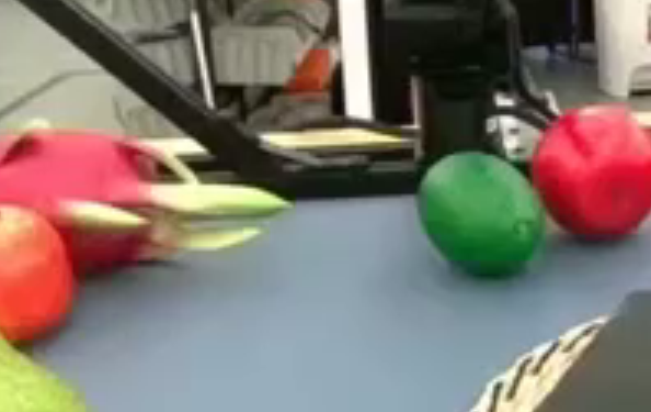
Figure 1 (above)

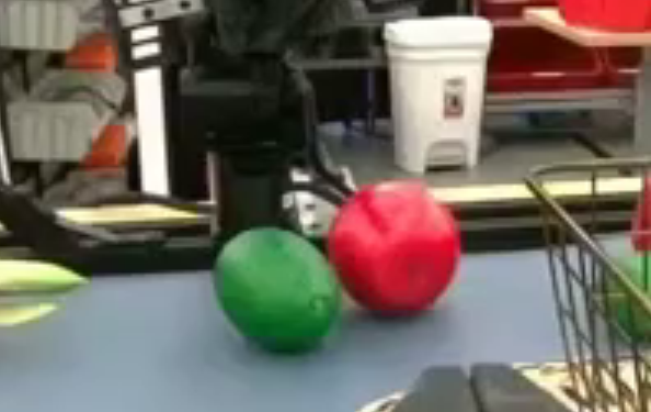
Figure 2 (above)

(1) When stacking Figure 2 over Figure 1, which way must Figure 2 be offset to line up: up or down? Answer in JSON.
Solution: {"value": "up"}
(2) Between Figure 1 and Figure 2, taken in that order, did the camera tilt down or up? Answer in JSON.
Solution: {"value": "up"}
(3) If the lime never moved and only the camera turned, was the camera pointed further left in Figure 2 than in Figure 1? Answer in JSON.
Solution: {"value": "no"}
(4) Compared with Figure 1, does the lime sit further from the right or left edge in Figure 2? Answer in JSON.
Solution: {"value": "right"}
